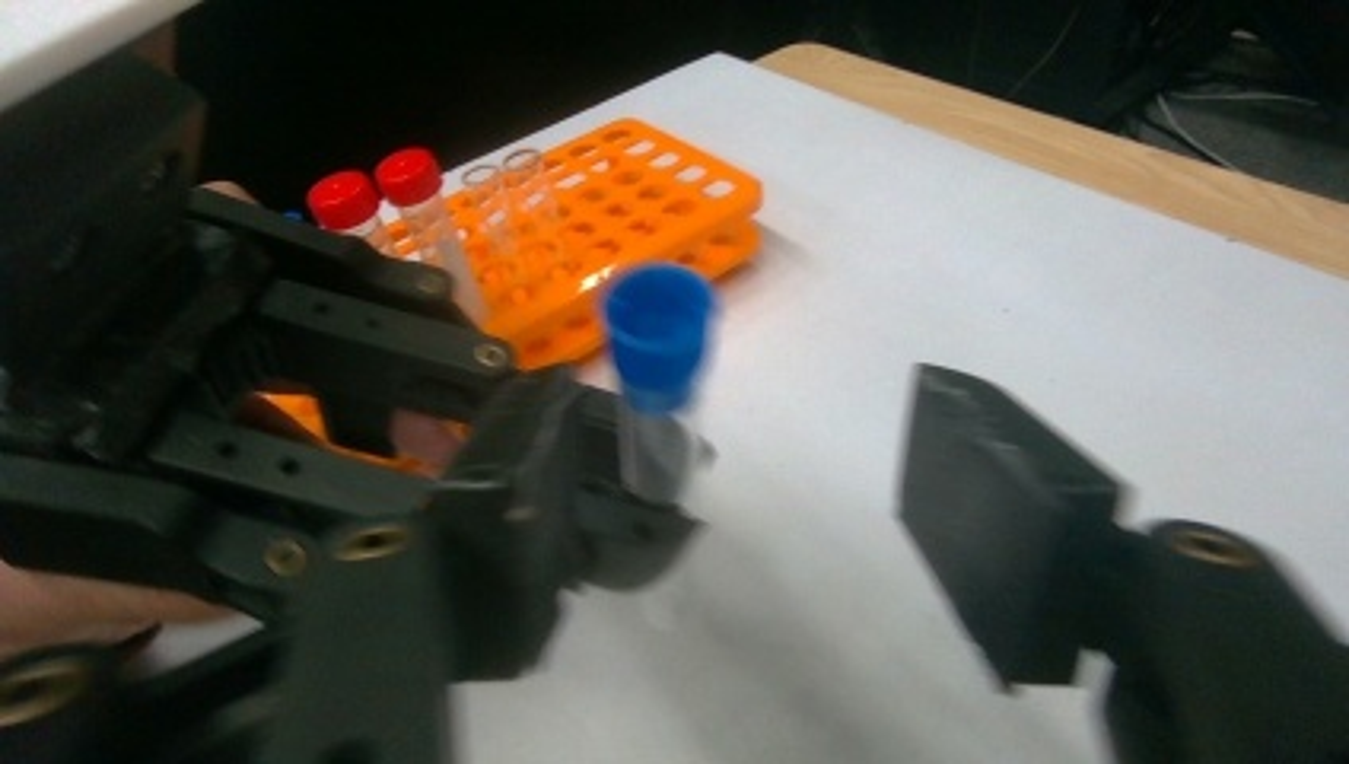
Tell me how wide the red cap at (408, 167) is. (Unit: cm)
Probably around 2.0 centimetres.

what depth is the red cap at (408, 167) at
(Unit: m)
0.234 metres.

